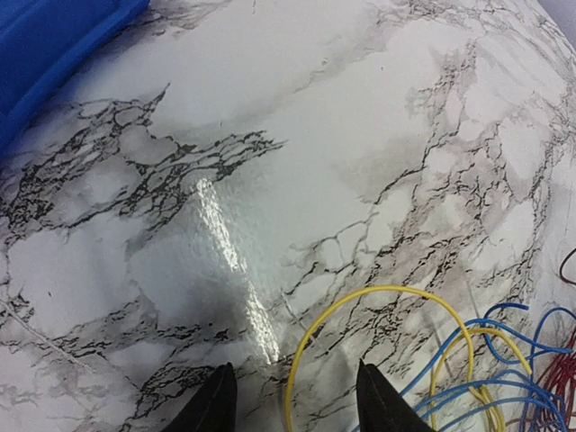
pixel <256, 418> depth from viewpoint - 9.5cm.
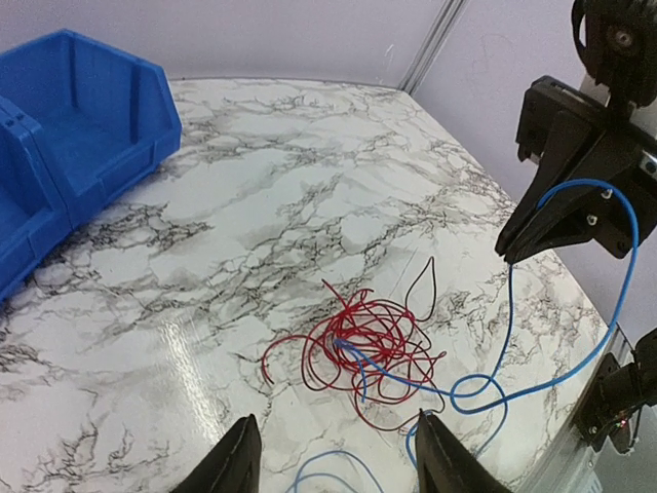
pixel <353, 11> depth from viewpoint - 55.8cm.
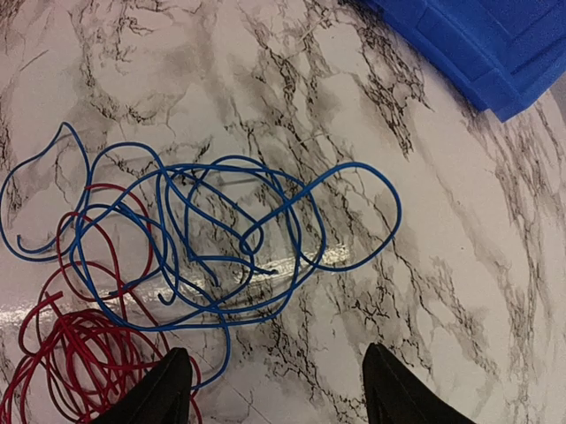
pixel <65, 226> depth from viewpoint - 14.9cm.
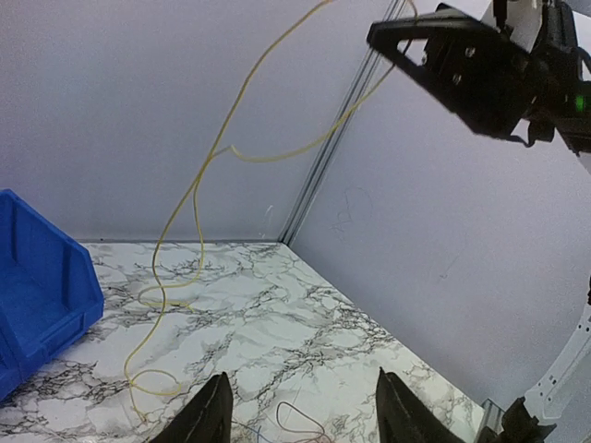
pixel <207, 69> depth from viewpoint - 52.1cm.
